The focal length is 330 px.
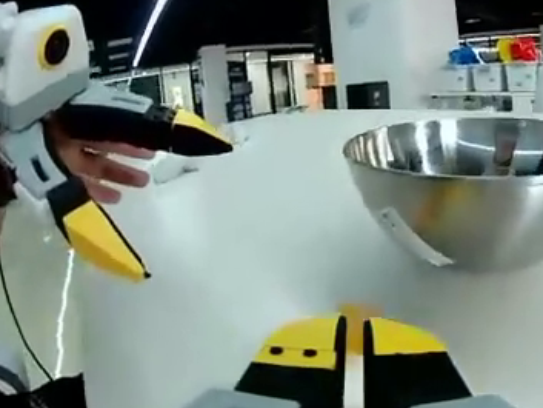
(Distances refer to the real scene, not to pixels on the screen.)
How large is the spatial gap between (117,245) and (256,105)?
20.177 feet

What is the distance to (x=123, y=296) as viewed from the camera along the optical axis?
248 millimetres

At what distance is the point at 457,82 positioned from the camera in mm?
2215

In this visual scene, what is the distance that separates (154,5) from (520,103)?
497.9 centimetres

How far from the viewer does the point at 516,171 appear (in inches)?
7.77

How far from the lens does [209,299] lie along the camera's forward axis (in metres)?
0.232

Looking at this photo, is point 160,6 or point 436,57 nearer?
point 436,57

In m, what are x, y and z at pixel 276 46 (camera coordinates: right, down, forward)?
(-0.021, -3.177, 6.119)

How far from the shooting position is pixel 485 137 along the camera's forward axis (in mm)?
230

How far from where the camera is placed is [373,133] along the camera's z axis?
25.4 centimetres

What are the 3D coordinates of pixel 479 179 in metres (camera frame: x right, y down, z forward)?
(0.084, -0.008, 0.112)

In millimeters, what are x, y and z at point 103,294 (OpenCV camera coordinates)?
(-153, 82, 254)

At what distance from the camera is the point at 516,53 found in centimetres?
163.4

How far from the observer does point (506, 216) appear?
0.115 meters

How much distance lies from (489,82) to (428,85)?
2.338 feet

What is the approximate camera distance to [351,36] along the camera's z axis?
2.924m

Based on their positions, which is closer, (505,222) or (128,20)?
(505,222)

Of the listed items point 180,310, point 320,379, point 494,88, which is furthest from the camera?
point 494,88

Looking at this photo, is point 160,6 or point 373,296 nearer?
point 373,296

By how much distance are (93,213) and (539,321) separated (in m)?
0.236

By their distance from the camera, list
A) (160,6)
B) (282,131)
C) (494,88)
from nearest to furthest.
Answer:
1. (282,131)
2. (494,88)
3. (160,6)

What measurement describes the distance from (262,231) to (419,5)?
3.108 m

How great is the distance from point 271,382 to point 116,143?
216 mm
